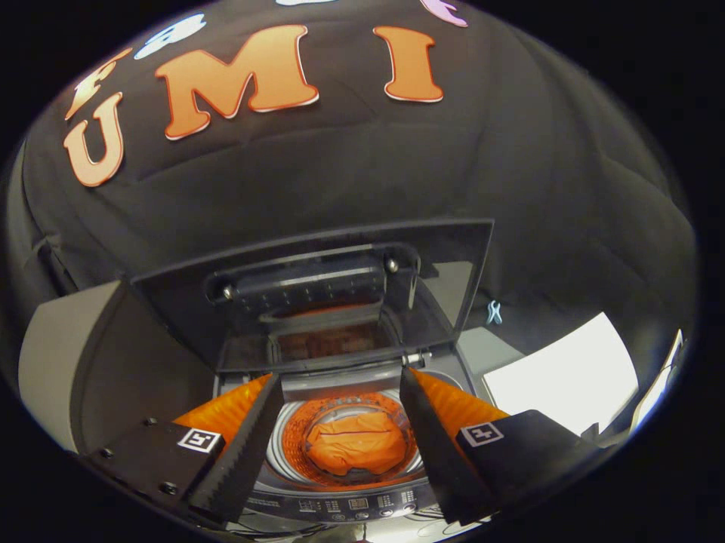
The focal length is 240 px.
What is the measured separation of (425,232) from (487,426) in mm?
185

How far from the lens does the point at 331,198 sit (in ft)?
1.931

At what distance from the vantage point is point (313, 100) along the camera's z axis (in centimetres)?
40.5

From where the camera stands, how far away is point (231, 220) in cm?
54.8

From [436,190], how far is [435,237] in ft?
1.658

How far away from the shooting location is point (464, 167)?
612mm

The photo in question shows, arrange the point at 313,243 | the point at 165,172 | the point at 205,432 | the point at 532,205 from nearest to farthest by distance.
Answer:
1. the point at 205,432
2. the point at 313,243
3. the point at 165,172
4. the point at 532,205

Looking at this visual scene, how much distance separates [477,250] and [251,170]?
51.2cm

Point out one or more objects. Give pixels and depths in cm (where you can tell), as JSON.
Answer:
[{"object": "washing machine lid", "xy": [455, 279], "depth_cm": 26.8}, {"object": "round drum", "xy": [286, 453]}, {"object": "top-loading washing machine", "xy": [340, 501]}]

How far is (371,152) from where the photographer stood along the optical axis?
53.3 cm

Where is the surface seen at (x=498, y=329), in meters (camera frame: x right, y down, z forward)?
(0.756, 0.362, 1.154)

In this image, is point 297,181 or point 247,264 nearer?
point 247,264

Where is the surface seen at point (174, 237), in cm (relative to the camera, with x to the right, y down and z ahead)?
(-51.7, -11.4, 52.1)

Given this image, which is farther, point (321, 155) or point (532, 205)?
point (532, 205)

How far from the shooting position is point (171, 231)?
0.508 meters

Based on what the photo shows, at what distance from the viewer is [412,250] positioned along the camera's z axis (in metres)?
0.226

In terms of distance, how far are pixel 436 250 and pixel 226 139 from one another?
52.3cm

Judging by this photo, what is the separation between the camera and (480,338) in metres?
1.146
